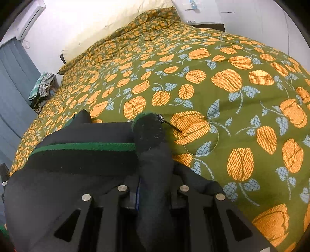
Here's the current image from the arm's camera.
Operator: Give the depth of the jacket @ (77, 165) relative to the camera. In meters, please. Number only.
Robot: 0.107
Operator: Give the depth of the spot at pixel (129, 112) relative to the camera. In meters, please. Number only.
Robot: 0.177
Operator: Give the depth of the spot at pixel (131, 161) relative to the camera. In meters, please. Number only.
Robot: 0.110
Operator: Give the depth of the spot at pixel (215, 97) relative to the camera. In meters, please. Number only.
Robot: 0.129
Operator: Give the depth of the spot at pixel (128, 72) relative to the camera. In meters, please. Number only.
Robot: 0.271
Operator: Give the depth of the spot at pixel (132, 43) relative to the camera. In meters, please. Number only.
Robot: 0.772
